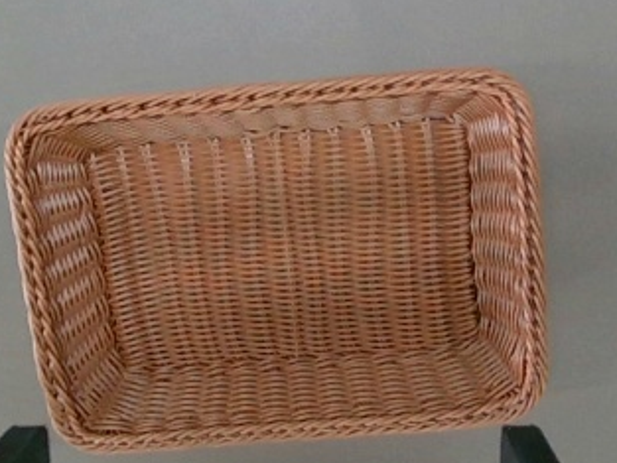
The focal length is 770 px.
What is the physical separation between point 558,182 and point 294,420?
0.833 feet

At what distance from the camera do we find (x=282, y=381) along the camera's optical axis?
0.57m

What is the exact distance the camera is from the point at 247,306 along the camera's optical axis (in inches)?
22.83

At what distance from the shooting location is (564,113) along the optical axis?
540 mm

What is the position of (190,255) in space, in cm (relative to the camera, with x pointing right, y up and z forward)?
(-8.7, -1.6, 57.1)

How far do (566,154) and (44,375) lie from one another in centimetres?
39.8

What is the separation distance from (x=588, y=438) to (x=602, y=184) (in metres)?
0.20

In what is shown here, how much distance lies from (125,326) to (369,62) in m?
0.27

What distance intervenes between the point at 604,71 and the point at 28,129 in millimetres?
398

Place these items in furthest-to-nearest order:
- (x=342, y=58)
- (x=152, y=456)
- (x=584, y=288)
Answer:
(x=152, y=456) > (x=584, y=288) > (x=342, y=58)

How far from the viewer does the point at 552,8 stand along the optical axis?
52.2 cm

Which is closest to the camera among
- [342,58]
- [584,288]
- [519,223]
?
[519,223]

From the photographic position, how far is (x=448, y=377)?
1.836 feet

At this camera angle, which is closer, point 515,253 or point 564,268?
point 515,253

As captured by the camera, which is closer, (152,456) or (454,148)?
(454,148)

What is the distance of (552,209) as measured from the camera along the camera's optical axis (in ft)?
1.83

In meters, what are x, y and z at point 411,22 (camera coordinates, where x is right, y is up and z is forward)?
(0.073, 0.148, 0.528)

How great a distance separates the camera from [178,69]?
1.776ft

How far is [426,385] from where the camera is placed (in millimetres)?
557

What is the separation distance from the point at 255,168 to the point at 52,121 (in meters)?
0.14

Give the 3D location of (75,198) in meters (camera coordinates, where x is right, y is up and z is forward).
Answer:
(-0.166, 0.025, 0.549)

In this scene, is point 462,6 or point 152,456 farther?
point 152,456

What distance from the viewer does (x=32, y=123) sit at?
1.627 ft
